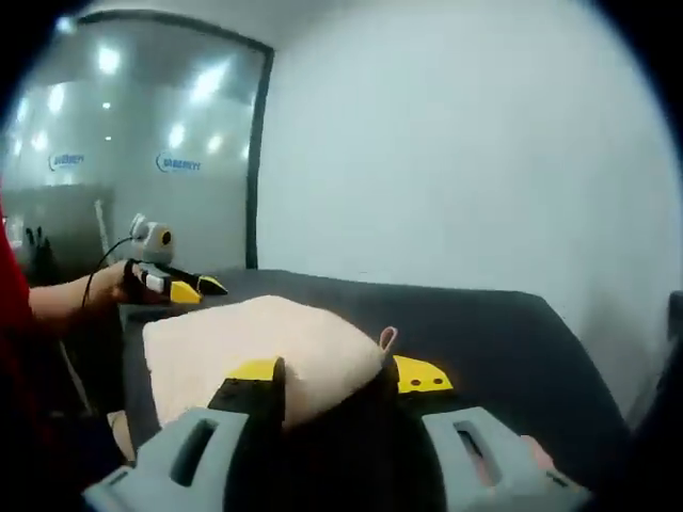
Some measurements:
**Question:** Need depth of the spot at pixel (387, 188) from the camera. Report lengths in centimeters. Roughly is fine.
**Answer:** 70

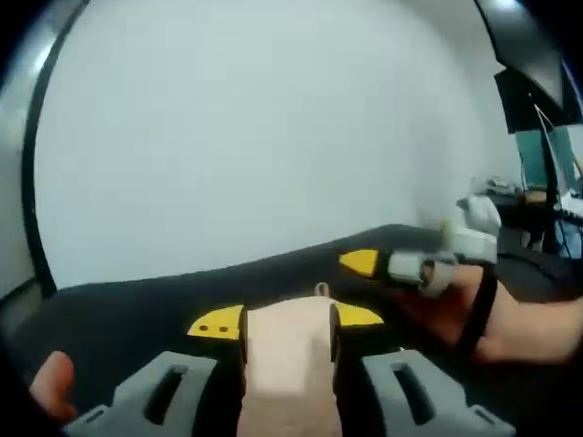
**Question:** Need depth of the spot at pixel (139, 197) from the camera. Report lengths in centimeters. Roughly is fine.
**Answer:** 40

